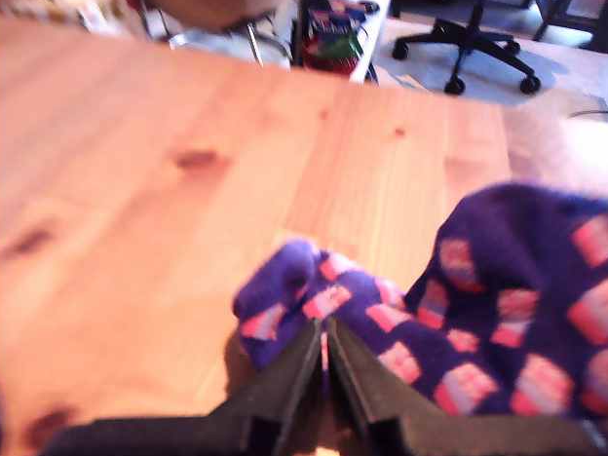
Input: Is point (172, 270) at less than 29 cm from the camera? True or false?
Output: True
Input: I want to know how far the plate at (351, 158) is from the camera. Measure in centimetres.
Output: Not in frame
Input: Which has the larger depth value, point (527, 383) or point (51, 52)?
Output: point (51, 52)
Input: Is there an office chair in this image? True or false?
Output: True
